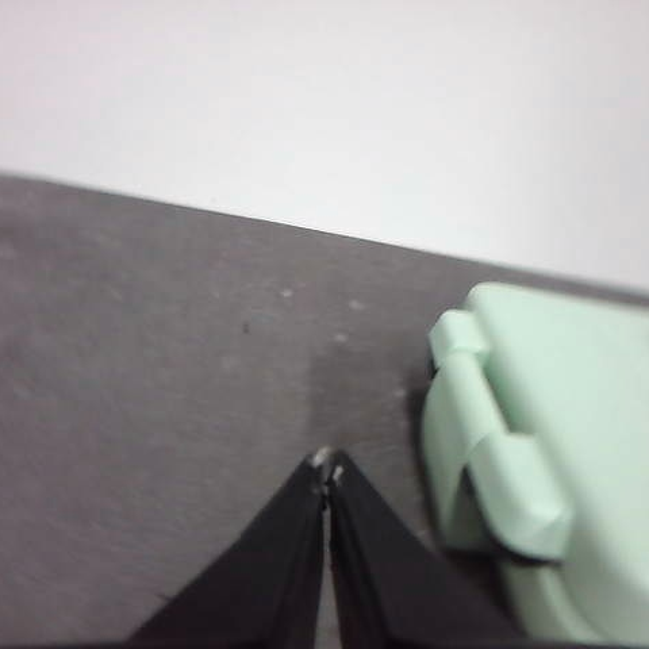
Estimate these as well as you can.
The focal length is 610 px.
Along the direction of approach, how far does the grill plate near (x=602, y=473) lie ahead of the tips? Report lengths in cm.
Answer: 10.5 cm.
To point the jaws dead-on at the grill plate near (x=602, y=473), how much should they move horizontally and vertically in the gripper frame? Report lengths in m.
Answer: Right: 0.109 m; down: 0.071 m.
